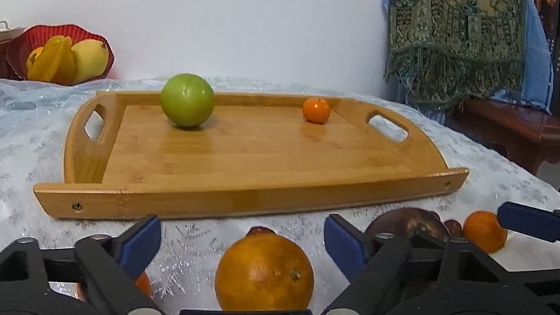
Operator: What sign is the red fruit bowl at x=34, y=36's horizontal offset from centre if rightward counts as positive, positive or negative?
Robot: negative
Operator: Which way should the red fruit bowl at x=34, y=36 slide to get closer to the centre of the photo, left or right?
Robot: right
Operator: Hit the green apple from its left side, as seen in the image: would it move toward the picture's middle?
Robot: yes
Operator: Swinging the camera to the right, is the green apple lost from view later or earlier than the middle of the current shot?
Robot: earlier
